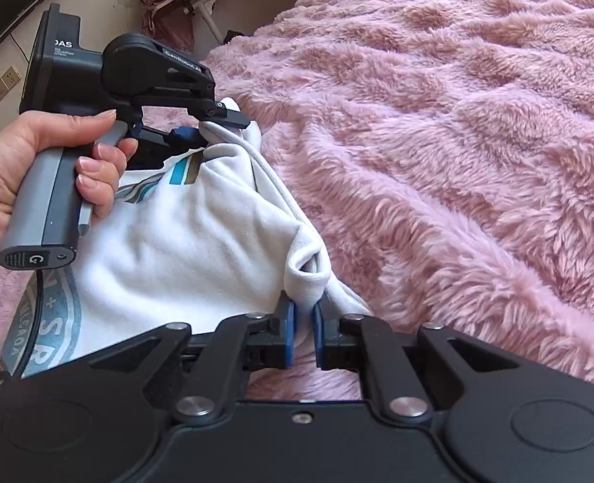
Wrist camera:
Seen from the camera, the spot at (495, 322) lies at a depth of 0.12m.
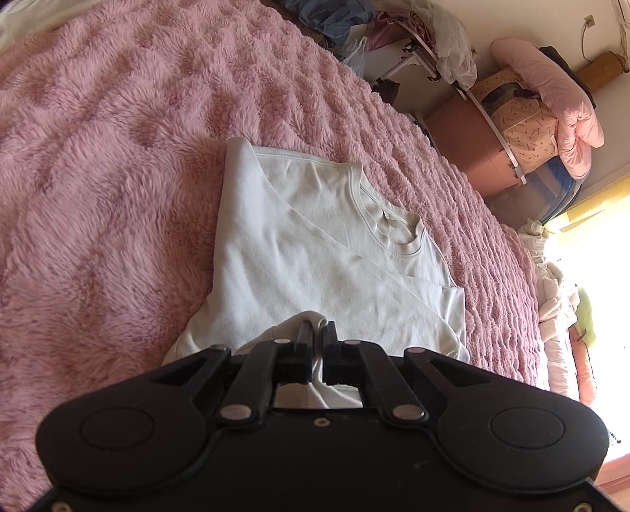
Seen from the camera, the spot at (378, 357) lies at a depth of 0.09m.
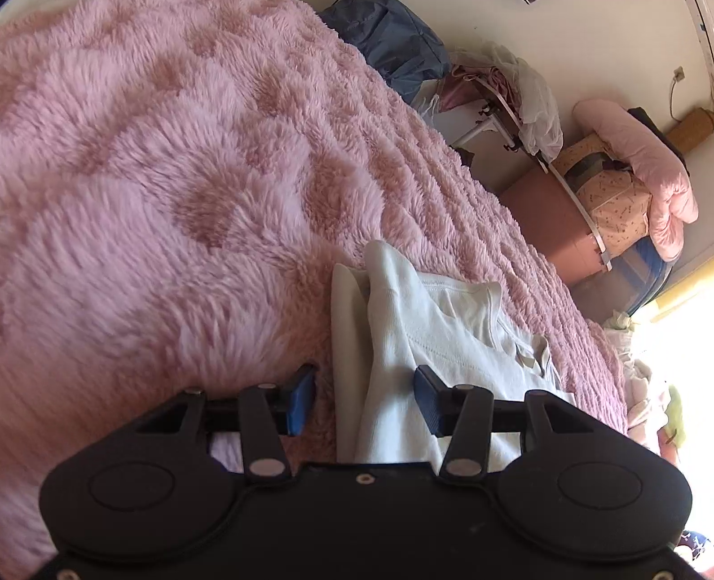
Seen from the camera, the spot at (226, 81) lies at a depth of 0.17m.
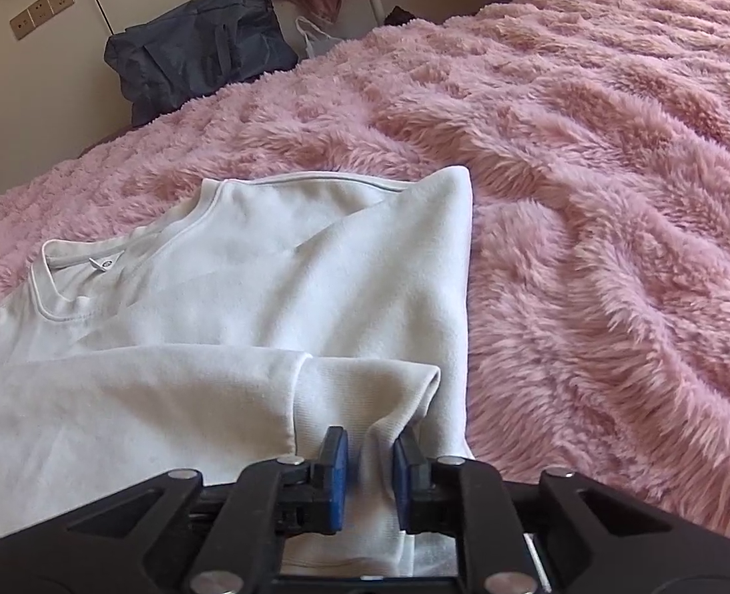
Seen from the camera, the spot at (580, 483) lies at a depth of 0.08m.
